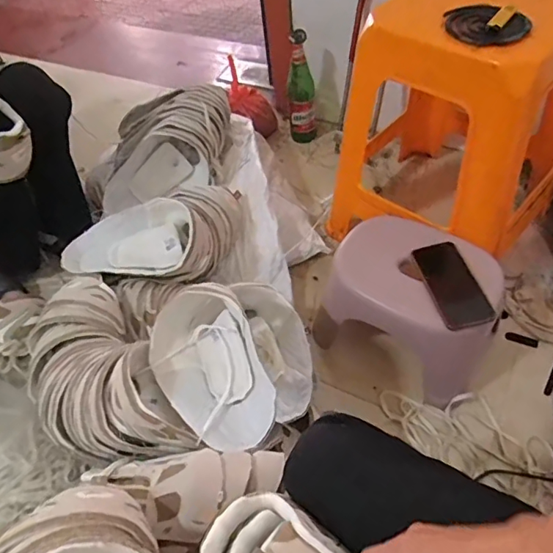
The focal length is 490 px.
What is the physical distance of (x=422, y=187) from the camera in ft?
4.193

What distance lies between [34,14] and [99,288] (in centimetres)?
213.3

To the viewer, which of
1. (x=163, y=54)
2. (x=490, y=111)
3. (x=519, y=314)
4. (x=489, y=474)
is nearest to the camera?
(x=490, y=111)

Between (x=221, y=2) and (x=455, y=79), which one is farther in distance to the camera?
(x=221, y=2)

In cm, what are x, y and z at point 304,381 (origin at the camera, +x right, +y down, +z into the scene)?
(4.1, 15.3, 72.5)

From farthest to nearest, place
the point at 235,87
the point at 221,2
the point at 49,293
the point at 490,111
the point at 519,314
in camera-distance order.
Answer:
the point at 221,2 > the point at 235,87 > the point at 49,293 > the point at 519,314 > the point at 490,111

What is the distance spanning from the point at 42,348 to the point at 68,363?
0.245 feet

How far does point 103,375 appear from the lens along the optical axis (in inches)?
26.84

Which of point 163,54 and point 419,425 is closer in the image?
point 419,425

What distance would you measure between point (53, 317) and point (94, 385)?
0.202m

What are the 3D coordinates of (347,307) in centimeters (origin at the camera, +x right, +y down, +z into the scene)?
(11.9, 5.2, 82.9)

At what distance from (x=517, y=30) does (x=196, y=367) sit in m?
0.664

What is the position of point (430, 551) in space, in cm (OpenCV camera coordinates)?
(10.7, 19.2, 34.5)

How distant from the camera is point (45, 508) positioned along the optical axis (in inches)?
18.65

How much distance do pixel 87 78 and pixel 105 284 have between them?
3.727ft

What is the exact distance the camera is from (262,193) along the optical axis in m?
1.060

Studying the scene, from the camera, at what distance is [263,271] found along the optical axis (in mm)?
1027

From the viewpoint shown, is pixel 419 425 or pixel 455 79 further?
pixel 419 425

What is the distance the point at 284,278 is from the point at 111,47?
5.266ft

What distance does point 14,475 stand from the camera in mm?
792

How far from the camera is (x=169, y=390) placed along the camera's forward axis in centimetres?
68.1

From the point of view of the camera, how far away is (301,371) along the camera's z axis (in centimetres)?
74.2

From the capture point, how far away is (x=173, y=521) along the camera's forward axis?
1.726 ft
